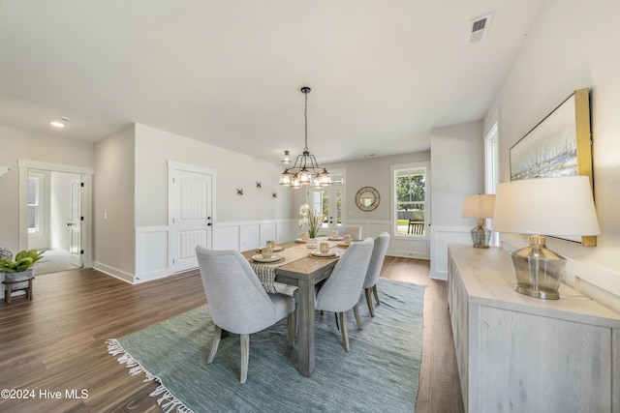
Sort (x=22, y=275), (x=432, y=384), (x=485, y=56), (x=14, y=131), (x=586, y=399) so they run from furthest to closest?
(x=14, y=131)
(x=22, y=275)
(x=485, y=56)
(x=432, y=384)
(x=586, y=399)

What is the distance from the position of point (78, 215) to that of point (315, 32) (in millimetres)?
5617

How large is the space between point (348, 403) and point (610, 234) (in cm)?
158

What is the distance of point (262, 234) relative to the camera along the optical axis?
19.9 ft

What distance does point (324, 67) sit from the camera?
2.13 meters

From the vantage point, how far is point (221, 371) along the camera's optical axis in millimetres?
1678

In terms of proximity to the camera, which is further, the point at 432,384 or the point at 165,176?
the point at 165,176

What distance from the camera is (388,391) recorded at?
1505 mm

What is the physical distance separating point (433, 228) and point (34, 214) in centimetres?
1013

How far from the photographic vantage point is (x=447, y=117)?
3340 mm

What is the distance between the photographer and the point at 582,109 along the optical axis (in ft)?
3.62

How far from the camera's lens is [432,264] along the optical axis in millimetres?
3869

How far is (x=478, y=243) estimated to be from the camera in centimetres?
237

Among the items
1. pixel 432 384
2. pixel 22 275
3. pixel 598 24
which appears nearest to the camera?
pixel 598 24

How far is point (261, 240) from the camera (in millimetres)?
6027

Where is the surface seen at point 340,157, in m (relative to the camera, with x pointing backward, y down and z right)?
(-5.74, -1.25, 0.77)

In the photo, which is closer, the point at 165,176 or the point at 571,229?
the point at 571,229

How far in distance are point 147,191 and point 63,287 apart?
71.0 inches

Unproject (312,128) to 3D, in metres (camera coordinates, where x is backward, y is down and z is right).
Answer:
(-3.73, -1.29, 0.04)

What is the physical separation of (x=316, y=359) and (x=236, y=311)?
0.81 meters

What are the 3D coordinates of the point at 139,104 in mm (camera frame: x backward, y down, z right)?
(-2926, -1310, -2190)

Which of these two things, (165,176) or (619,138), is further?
(165,176)

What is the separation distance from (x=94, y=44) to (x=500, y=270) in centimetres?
348
